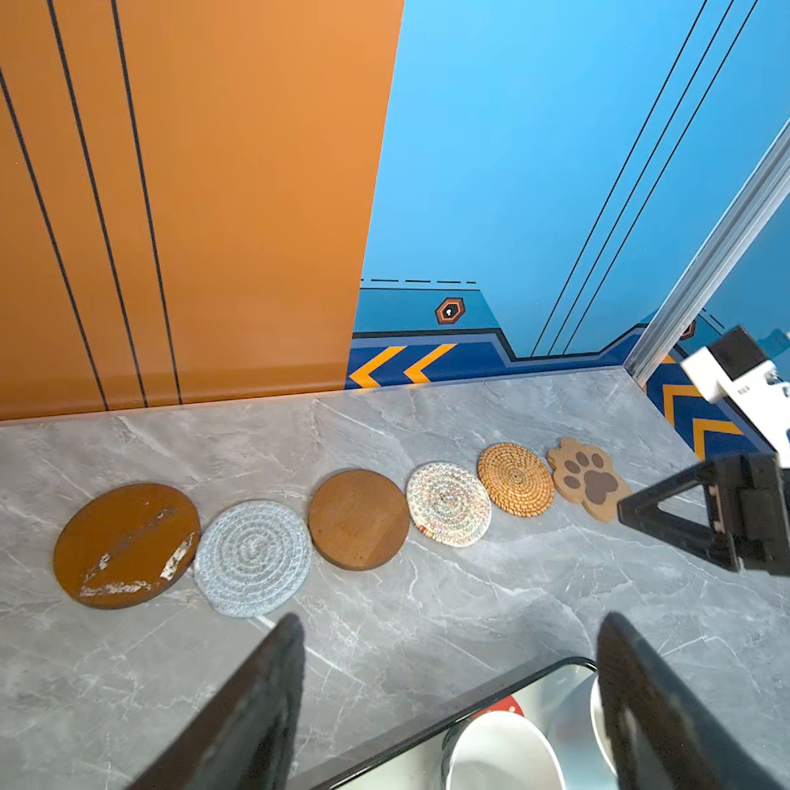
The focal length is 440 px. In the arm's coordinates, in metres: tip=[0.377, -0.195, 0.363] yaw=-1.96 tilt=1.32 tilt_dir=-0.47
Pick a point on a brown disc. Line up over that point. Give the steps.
Brown disc: pixel (128, 541)
Going straight down, the gripper lands: below the picture
Error right in the picture ≈ -0.198 m
Error up in the picture ≈ 0.180 m
Picture right, in the arm's axes = (cos(yaw), sin(yaw)) = (cos(-1.96), sin(-1.96)) = (-0.379, -0.925)
Picture up, in the arm's axes = (-sin(yaw), cos(yaw)) = (0.925, -0.379)
Move = error right × picture right + error up × picture up = -0.198 × (-0.379, -0.925) + 0.180 × (0.925, -0.379) = (0.242, 0.115) m
Goal = tip + move = (0.377, -0.195) + (0.242, 0.115) = (0.619, -0.080) m
Length of the move = √(0.242² + 0.115²) = 0.268 m
Lined up before the move (within 0.02 m)? 0.268 ≥ 0.02, so no
